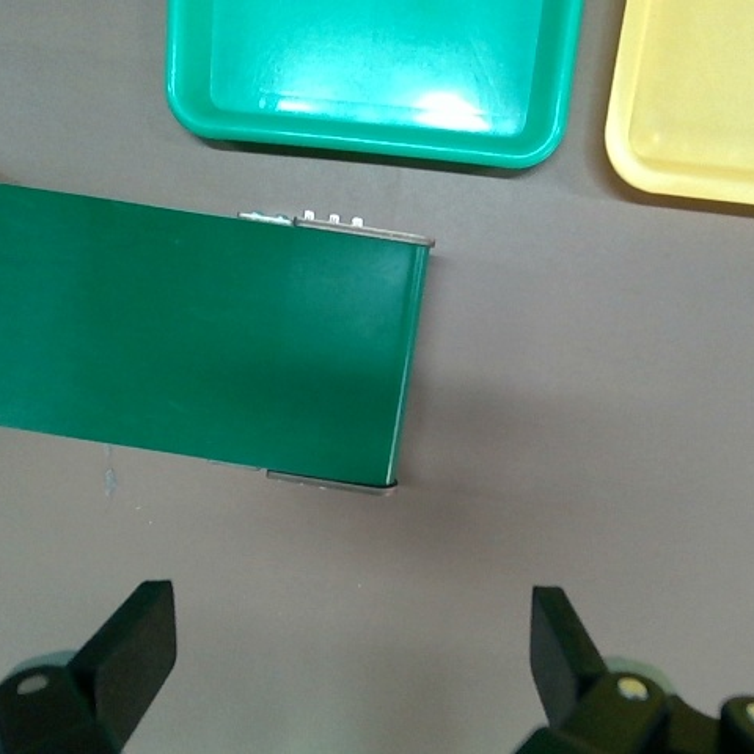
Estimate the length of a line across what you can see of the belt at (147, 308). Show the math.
True size ≈ 14.4 cm
Edges: (129, 445), (161, 210)
Size in the image = √((161 − 129)² + (445 − 210)²) = 237 px
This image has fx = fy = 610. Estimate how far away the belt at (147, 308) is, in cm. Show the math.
Depth = focal length × true size / size in the image = 610 × 14.4 / 237 = 37.1 cm
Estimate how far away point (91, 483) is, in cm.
46.3
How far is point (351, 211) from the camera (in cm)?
41.5
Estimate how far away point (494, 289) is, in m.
0.420
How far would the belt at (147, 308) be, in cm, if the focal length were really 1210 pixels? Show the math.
Depth = focal length × true size / size in the image = 1210 × 14.4 / 237 = 73.5 cm
